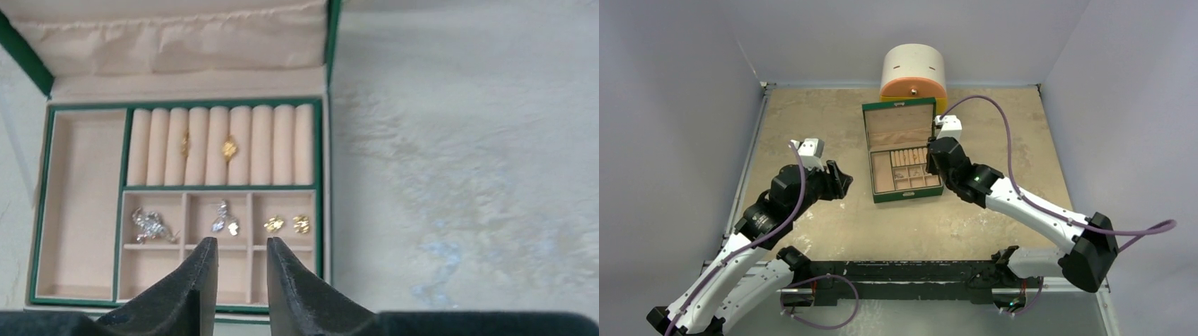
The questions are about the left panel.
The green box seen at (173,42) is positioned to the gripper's left.
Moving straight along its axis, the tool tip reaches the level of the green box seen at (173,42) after 6.9 inches.
